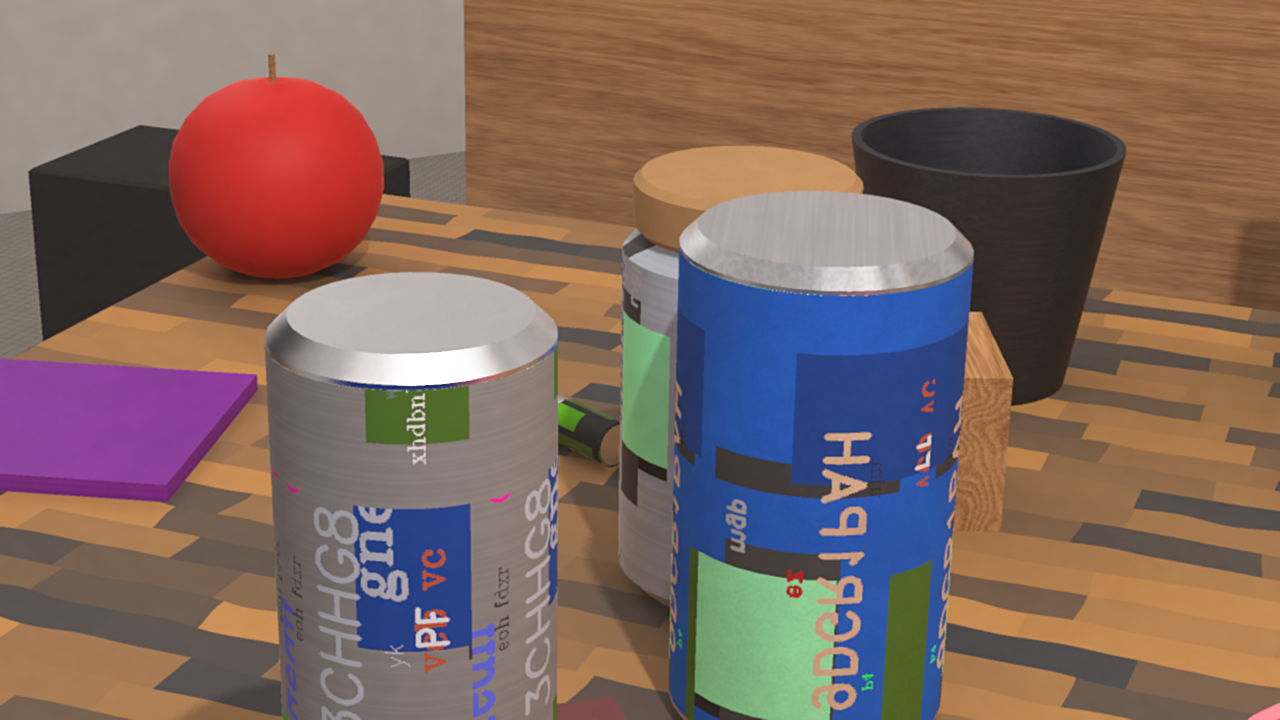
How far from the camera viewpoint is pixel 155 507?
0.630 m

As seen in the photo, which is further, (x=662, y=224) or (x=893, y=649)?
(x=662, y=224)

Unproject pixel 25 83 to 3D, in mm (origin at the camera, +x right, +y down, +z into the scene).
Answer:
(-1083, -487, 3812)

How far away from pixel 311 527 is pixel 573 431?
0.929 feet

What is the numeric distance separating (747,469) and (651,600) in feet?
0.371

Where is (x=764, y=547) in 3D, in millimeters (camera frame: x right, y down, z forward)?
(28, 42, 480)

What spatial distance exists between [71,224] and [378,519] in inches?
89.89

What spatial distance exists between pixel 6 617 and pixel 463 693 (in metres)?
0.218

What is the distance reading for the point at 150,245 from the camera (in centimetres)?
253.2

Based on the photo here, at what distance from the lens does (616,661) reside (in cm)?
54.7

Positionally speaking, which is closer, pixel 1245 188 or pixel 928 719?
pixel 928 719

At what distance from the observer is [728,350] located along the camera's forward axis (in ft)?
1.541

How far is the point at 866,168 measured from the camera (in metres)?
0.703

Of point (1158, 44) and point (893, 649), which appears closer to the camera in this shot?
point (893, 649)

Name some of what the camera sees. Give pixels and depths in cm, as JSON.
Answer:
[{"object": "cup", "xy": [1007, 216], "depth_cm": 67.9}]

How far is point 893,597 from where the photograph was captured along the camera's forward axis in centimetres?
48.6

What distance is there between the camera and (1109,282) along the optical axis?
0.988 m

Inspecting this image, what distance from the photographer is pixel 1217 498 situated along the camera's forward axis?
648mm
